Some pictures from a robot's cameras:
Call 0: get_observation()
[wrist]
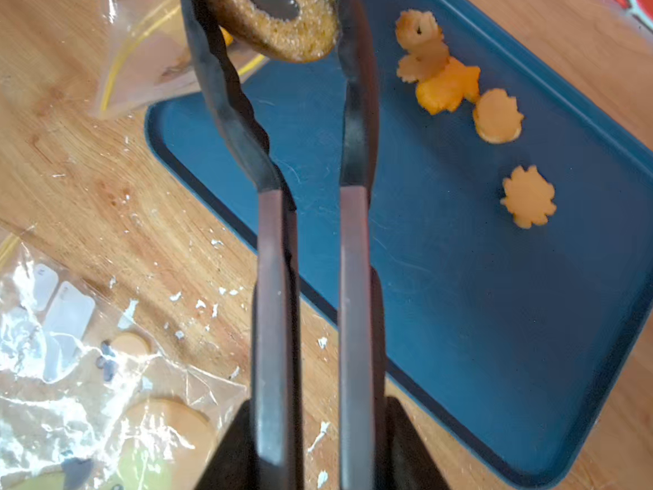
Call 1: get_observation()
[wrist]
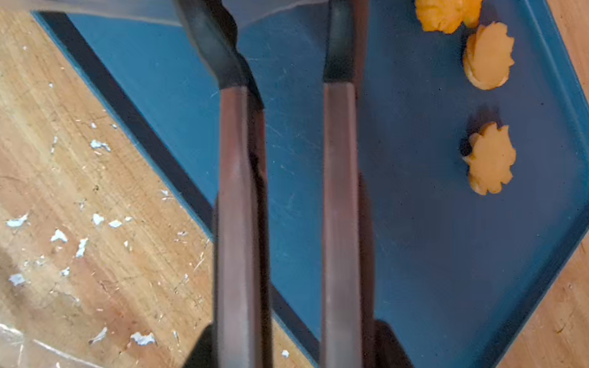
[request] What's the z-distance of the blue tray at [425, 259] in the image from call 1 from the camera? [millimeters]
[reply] 296 mm
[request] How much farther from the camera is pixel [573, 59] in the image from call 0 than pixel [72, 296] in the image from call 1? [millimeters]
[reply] 123 mm
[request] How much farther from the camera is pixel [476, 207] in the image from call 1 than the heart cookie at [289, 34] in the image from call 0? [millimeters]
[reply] 185 mm
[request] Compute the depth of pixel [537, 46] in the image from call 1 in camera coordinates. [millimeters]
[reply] 309 mm
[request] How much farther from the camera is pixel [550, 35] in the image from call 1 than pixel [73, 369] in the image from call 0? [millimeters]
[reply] 48 mm
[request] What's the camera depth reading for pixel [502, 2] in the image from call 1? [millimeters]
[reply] 286 mm
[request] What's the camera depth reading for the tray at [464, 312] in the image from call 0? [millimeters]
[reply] 288 mm
